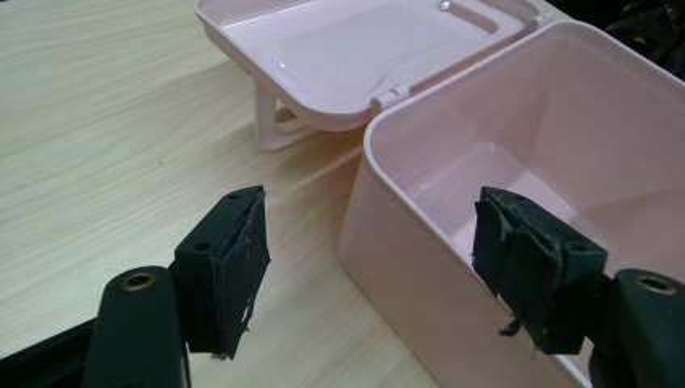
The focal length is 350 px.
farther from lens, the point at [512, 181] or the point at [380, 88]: the point at [512, 181]
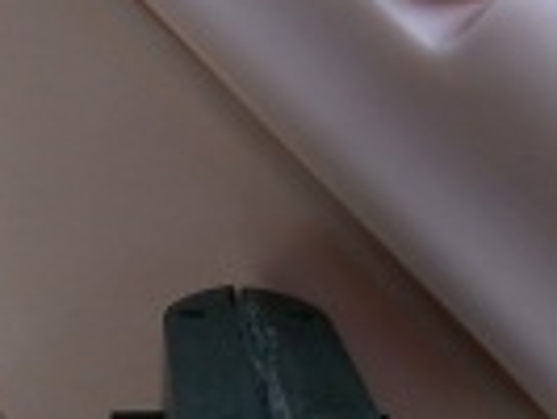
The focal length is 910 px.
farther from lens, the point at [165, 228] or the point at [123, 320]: the point at [123, 320]
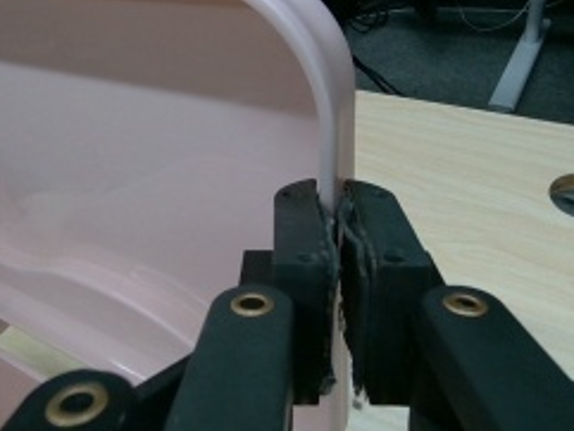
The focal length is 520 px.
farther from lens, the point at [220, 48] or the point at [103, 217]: the point at [103, 217]
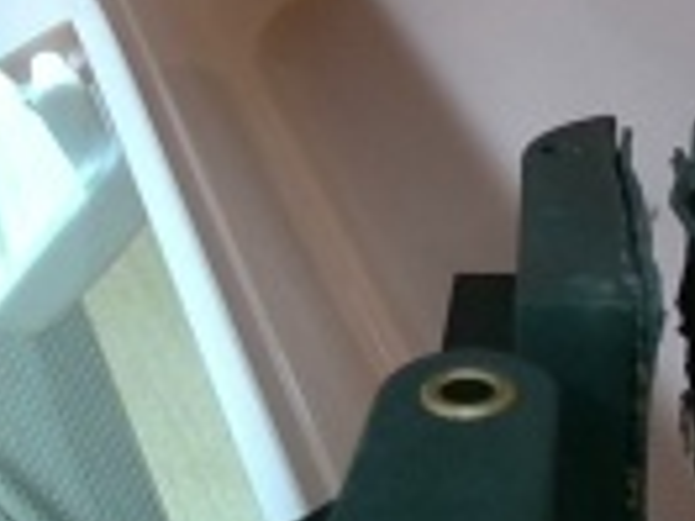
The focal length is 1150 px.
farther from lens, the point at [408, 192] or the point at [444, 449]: the point at [408, 192]
